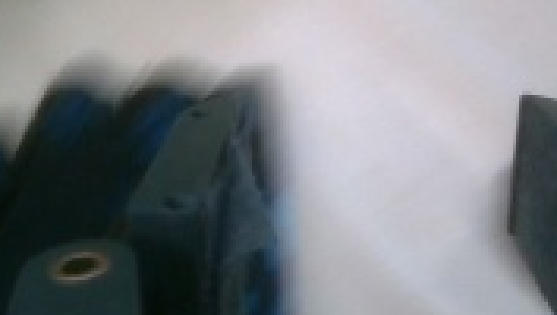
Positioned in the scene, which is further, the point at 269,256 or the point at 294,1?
the point at 294,1

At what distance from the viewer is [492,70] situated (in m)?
0.180

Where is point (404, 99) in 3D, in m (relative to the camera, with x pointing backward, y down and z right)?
(-0.181, -0.016, 0.034)

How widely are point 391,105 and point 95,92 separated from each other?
81 mm

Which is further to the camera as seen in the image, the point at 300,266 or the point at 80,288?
the point at 300,266

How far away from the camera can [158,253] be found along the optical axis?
0.074m

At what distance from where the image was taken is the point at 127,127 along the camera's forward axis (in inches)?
7.10

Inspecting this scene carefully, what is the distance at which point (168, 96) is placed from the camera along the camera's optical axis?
0.185 meters

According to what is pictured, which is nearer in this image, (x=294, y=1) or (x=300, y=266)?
(x=300, y=266)

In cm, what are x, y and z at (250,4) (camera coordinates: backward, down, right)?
(-20.5, -4.6, -0.8)

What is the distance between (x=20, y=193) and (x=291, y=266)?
7.0 cm

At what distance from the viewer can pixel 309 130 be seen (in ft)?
0.599

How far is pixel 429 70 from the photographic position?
18.4cm

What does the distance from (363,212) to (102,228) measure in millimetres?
63

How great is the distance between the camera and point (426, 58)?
186 millimetres

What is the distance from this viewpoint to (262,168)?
18.1 centimetres

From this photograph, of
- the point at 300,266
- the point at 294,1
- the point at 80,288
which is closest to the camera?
the point at 80,288

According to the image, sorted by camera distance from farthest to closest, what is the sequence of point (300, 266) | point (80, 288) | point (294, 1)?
point (294, 1) → point (300, 266) → point (80, 288)

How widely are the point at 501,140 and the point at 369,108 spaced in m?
0.035

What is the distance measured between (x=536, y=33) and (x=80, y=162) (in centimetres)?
12.6

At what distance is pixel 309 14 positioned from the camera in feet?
0.653

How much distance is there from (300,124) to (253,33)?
35 millimetres

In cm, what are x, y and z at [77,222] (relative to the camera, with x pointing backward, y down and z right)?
(-17.0, 1.5, -4.8)
